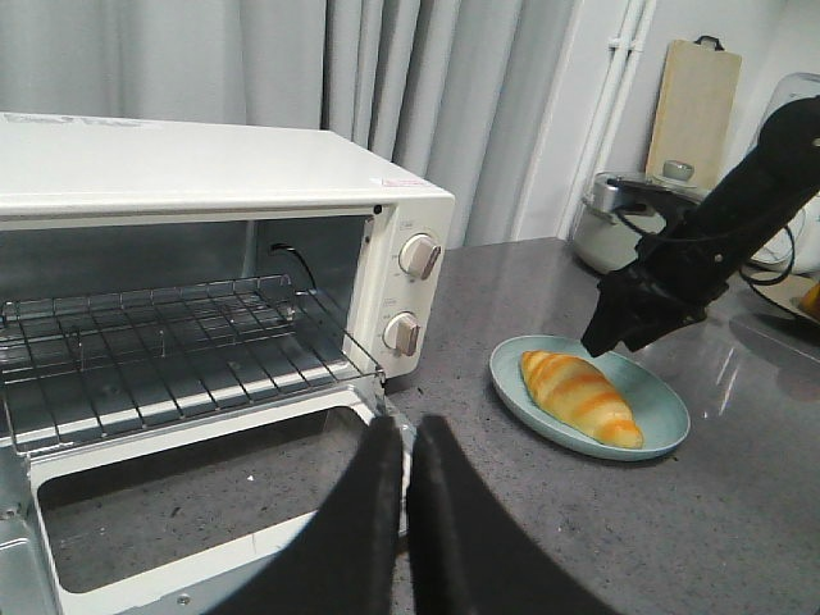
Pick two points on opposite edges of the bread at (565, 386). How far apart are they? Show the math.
Real size ≈ 13.1 cm
Opposite edges: (521, 362), (638, 427)
Size in the image = √((638 − 521)² + (427 − 362)²) = 134 px
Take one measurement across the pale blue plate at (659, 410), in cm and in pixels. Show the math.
Real size ≈ 19.6 cm
Opposite edges: (491, 368), (687, 431)
Size in the image = √((687 − 491)² + (431 − 368)²) = 206 px
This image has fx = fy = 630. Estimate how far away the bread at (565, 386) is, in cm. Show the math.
Depth = focal length × real size / size in the image = 630 × 13.1 / 134 = 61.6 cm
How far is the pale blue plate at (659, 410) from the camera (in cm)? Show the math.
Depth = focal length × real size / size in the image = 630 × 19.6 / 206 = 59.9 cm
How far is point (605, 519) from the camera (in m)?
0.504
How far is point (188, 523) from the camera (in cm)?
41.7
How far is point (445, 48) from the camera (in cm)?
82.0
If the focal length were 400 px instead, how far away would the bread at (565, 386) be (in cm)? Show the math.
Depth = focal length × real size / size in the image = 400 × 13.1 / 134 = 39.1 cm
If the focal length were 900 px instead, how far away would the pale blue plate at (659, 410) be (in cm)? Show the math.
Depth = focal length × real size / size in the image = 900 × 19.6 / 206 = 85.6 cm
